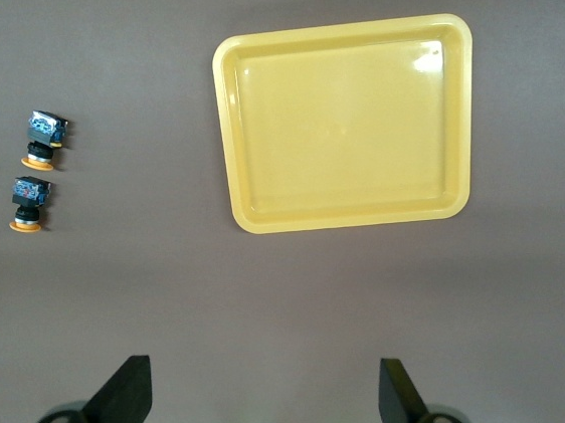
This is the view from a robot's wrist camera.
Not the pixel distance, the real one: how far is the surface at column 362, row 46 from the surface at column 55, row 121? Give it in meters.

0.432 m

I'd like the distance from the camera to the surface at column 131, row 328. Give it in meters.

0.639 m

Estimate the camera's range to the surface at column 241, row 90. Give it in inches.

21.4 in

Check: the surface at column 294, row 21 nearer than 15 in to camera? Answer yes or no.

no

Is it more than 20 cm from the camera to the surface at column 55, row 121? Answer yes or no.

yes

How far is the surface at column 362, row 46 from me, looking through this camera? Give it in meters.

0.522 m

